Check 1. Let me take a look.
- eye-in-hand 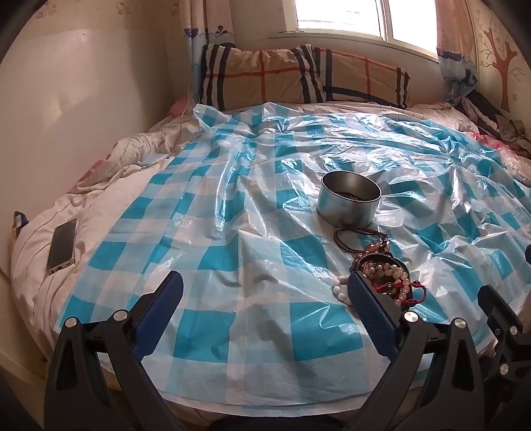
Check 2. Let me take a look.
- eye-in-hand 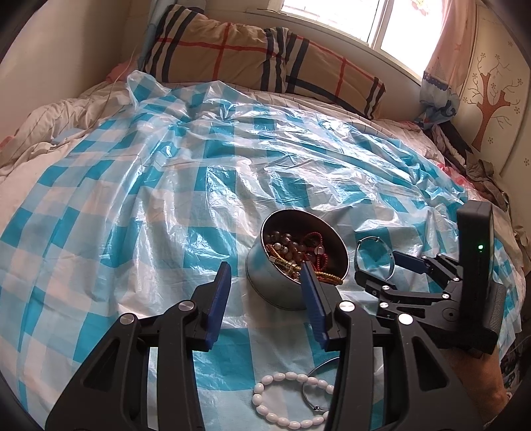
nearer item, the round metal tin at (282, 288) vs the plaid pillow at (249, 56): round metal tin
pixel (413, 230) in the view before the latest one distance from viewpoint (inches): 10.1
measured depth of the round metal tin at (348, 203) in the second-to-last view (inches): 10.2
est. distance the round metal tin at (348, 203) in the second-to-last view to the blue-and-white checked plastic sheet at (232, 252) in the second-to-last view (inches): 6.5
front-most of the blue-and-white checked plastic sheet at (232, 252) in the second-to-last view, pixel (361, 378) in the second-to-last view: pixel (361, 378) in the second-to-last view
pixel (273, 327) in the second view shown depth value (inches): 6.5
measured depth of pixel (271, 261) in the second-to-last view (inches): 8.6
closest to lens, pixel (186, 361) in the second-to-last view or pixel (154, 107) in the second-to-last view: pixel (186, 361) in the second-to-last view
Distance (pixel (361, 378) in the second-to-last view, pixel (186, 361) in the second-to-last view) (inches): 5.8
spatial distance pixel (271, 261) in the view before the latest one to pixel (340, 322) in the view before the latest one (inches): 3.9
